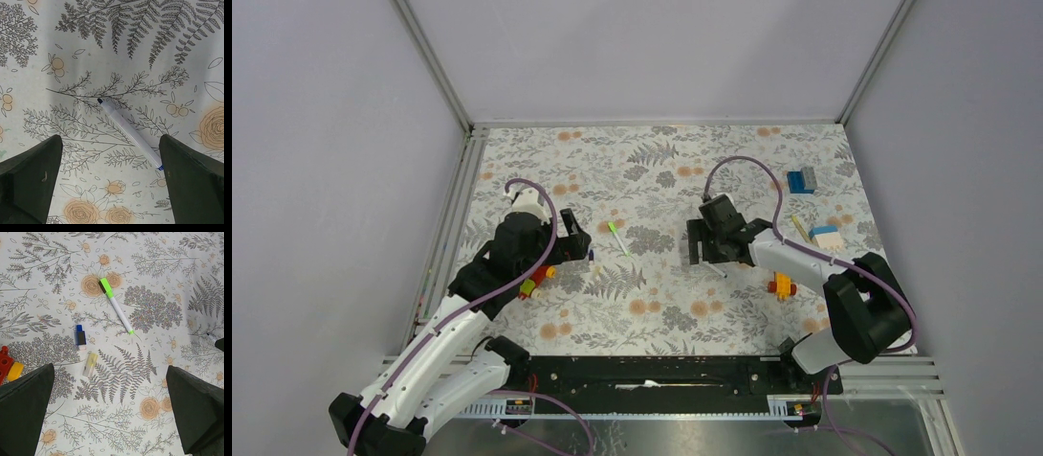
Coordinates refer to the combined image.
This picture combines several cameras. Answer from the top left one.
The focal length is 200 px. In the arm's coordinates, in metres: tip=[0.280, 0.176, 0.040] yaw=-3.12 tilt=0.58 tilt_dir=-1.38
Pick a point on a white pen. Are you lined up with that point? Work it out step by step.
White pen: at (129, 133)
Where the gripper would land: (114, 124)
Gap right in the picture: about 0.014 m
Gap up in the picture: about -0.007 m
Picture right, in the arm's axes = (cos(yaw), sin(yaw)) = (cos(-3.12), sin(-3.12)) = (-1.000, -0.022)
Picture up, in the arm's axes = (-sin(yaw), cos(yaw)) = (0.022, -1.000)
Move = gap right * picture right + gap up * picture up = 0.014 * (-1.000, -0.022) + (-0.007) * (0.022, -1.000) = (-0.014, 0.007) m
Target = tip + move = (0.280, 0.176) + (-0.014, 0.007) = (0.266, 0.183) m
Distance to move = sqrt((-0.014)^2 + 0.007^2) = 0.016 m
Lined up (within 0.02 m)? 0.016 < 0.02, so yes
